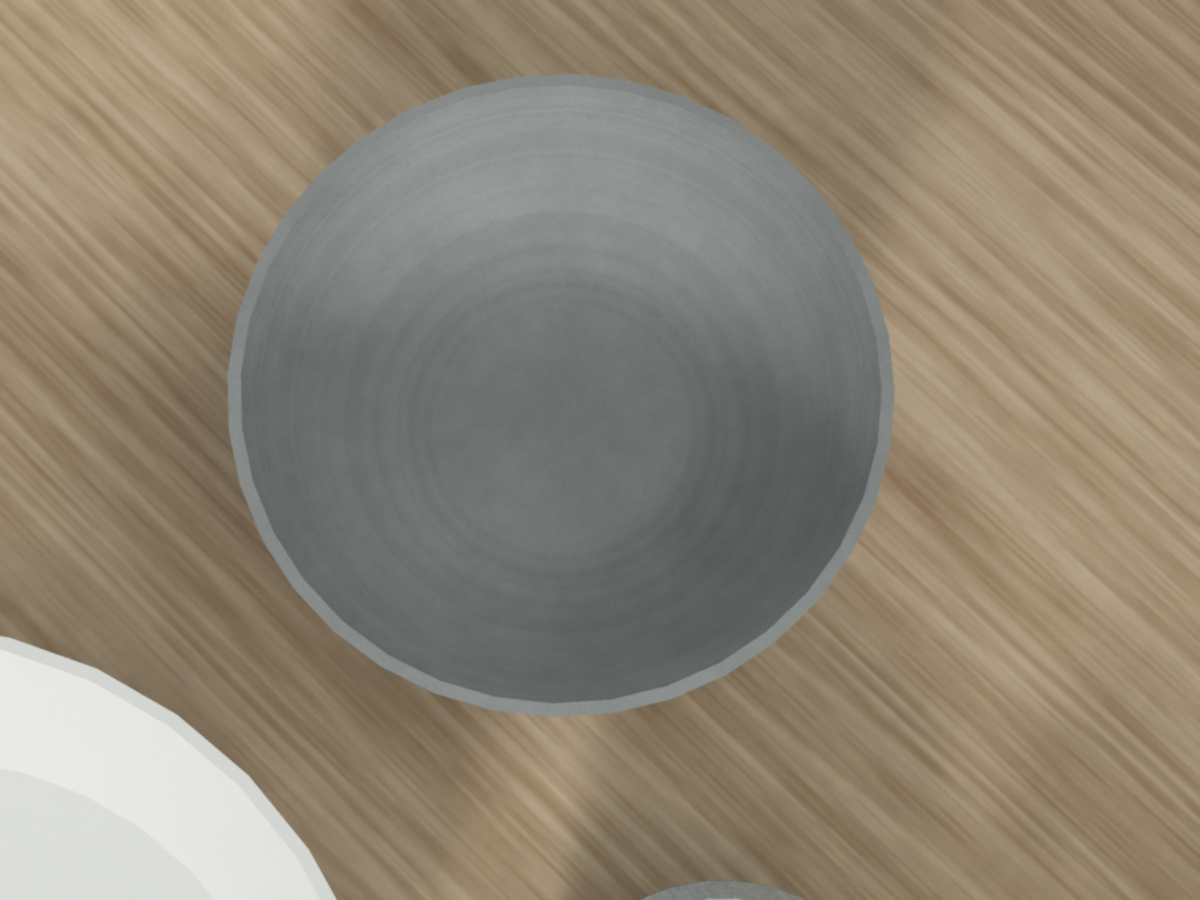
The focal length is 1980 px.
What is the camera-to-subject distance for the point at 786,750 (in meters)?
0.480

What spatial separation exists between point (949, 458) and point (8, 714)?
0.236 m

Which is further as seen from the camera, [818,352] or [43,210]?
[43,210]

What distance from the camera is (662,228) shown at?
495 millimetres

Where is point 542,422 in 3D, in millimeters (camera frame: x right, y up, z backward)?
(-14, 7, -495)

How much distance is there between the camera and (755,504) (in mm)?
481

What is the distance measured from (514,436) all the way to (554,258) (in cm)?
4.7

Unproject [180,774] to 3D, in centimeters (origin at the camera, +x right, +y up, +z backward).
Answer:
(-9.4, -7.3, -44.4)

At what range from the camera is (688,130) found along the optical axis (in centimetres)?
47.5

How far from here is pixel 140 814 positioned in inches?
18.31

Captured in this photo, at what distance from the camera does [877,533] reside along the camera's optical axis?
1.619 ft

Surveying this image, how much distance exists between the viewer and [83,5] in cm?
52.4

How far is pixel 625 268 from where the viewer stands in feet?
1.646

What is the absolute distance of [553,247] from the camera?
501mm

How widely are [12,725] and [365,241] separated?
0.142 m

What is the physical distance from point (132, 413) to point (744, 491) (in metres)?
0.155

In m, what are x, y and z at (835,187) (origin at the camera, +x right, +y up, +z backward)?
(0.061, 0.068, -0.515)

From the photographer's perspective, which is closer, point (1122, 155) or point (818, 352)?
point (818, 352)

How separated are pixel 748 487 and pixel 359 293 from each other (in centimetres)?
10.7

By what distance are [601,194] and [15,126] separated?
0.156m
